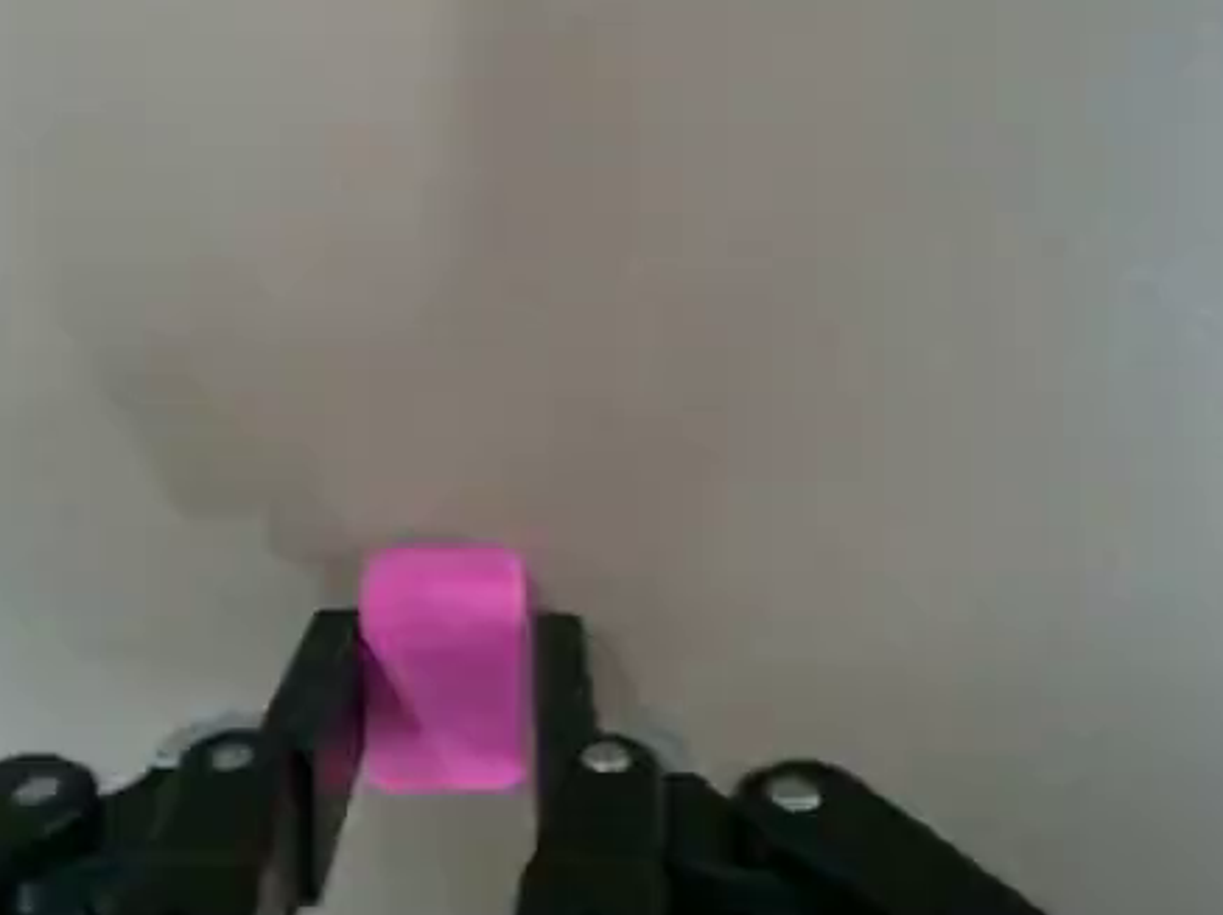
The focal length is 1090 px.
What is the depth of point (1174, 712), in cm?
17.2
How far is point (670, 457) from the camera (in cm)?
16.1
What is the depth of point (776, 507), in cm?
16.3
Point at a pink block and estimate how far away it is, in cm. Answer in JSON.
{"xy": [443, 608], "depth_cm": 14.9}
